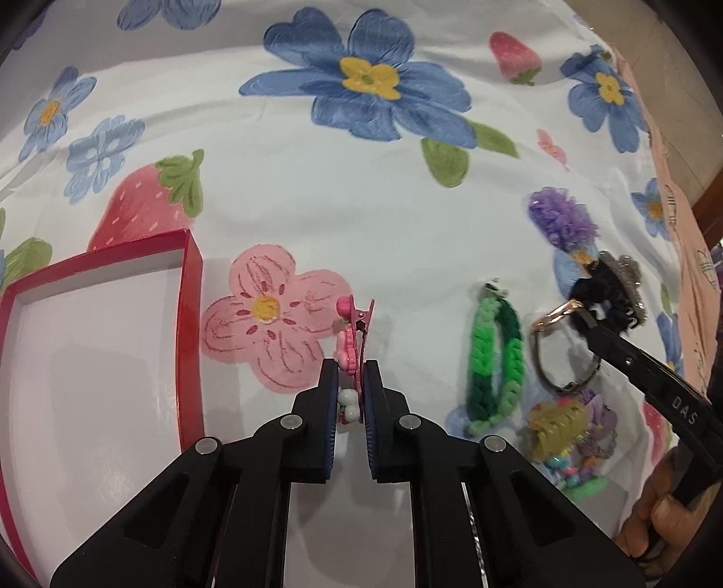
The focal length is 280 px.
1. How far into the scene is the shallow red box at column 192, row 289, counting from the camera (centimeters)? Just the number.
13.0
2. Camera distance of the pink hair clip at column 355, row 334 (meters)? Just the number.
0.129
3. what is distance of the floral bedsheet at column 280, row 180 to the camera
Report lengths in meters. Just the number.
0.176
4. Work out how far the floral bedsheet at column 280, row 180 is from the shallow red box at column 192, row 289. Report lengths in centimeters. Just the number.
9.6
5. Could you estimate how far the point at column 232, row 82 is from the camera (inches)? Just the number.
8.4
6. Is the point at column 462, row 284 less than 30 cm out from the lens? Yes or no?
Yes.
